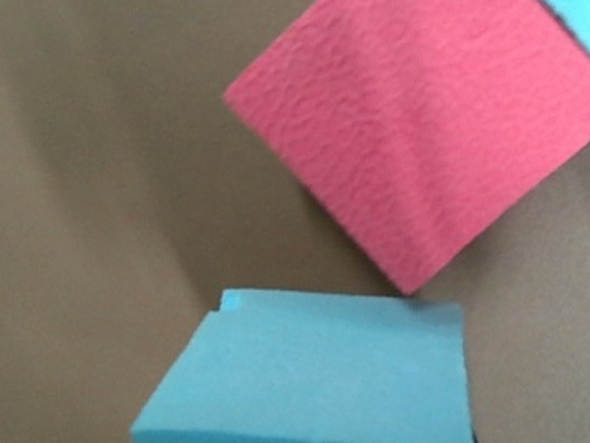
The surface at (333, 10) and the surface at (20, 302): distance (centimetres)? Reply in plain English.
About 17.0 centimetres apart.
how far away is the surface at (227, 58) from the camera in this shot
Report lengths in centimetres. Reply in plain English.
Roughly 19.8 centimetres from the viewpoint.
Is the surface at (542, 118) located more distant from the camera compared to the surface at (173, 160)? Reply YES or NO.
NO.
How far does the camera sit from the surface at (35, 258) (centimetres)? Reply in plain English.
It's about 23.5 centimetres away.
